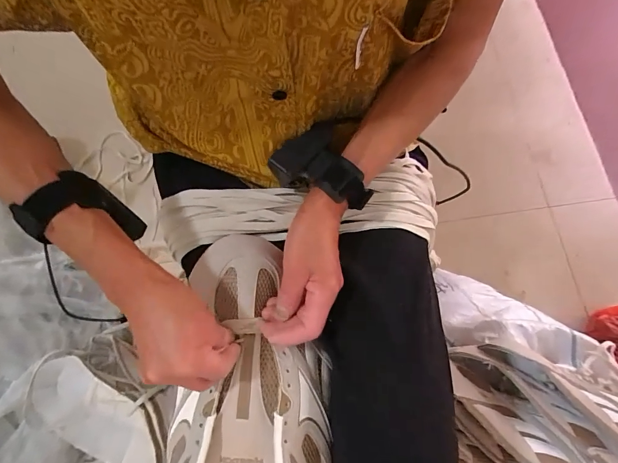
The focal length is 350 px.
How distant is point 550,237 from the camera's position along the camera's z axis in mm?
713

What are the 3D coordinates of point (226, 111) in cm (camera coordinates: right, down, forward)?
(-7.5, -10.9, 31.7)

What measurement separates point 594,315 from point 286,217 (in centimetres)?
64.8

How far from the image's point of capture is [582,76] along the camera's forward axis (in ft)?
2.906

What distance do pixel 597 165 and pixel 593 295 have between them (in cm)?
27.3

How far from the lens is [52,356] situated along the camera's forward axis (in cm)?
58.6

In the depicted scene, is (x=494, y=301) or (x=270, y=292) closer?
(x=270, y=292)

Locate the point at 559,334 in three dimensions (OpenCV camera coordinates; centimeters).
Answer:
(39.2, 16.0, 54.4)

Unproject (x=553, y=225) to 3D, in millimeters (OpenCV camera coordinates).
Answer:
(502, -13, 716)

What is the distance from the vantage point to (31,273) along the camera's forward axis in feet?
2.094

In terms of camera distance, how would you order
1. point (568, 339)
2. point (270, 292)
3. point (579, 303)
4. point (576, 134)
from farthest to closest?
point (576, 134) → point (579, 303) → point (568, 339) → point (270, 292)

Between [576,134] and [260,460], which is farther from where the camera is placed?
[576,134]

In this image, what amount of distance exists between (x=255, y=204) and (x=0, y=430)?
591 millimetres

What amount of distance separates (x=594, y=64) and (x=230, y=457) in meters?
1.162

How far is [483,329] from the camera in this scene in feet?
1.817

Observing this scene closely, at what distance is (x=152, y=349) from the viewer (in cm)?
25.3

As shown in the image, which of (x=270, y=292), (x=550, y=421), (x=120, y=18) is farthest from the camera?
(x=550, y=421)

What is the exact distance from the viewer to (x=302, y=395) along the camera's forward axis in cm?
29.6

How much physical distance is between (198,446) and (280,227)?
204 mm

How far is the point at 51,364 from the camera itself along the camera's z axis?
0.589m

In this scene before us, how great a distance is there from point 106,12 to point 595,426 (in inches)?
25.15

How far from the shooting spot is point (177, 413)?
0.325 meters

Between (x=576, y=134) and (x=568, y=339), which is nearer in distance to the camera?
(x=568, y=339)
